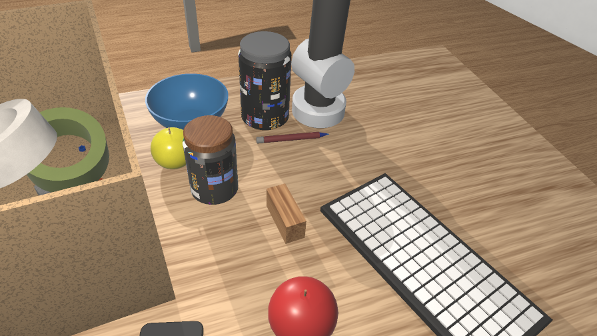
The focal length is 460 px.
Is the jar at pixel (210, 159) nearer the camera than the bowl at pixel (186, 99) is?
Yes
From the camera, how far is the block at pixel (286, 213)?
About 625 mm
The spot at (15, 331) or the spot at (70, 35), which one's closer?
The spot at (15, 331)
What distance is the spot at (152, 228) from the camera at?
About 465 mm
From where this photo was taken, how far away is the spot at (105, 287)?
About 496 mm
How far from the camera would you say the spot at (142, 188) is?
About 424 mm
